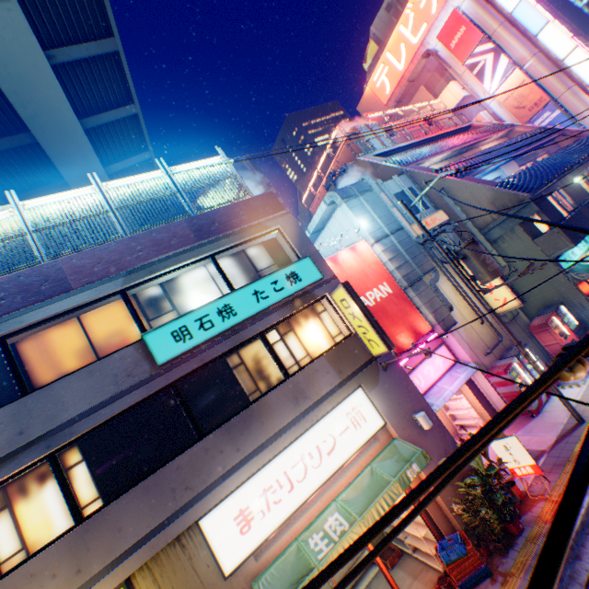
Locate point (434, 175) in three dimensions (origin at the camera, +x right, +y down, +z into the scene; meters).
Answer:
(8.41, -7.15, 17.66)

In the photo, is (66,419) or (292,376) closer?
(66,419)

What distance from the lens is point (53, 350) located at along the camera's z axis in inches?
301

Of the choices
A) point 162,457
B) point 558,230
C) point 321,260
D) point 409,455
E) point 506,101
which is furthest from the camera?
point 506,101

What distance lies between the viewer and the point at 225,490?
22.9 feet

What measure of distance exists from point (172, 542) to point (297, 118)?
80.4 m

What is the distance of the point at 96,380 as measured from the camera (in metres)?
7.11

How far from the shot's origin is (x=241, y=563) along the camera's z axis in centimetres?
662

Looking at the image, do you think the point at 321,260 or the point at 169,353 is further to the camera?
the point at 321,260

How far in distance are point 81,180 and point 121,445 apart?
17185 millimetres

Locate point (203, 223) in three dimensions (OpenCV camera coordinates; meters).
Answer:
(-2.99, -2.36, 9.73)

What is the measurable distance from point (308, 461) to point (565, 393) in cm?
1134

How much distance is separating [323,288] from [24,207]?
9.09m

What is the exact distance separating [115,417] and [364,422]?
6.65 metres

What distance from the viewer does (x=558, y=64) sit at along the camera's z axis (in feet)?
88.0

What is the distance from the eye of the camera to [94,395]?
6984mm

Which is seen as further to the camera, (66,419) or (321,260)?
(321,260)

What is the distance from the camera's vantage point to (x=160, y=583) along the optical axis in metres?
6.23

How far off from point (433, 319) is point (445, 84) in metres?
34.4

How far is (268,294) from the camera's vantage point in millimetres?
9320

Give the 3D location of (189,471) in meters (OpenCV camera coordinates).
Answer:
(-2.48, 4.17, 6.93)

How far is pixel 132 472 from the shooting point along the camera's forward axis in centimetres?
714

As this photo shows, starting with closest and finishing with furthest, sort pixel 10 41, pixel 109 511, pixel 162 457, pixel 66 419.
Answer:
pixel 109 511 → pixel 66 419 → pixel 162 457 → pixel 10 41
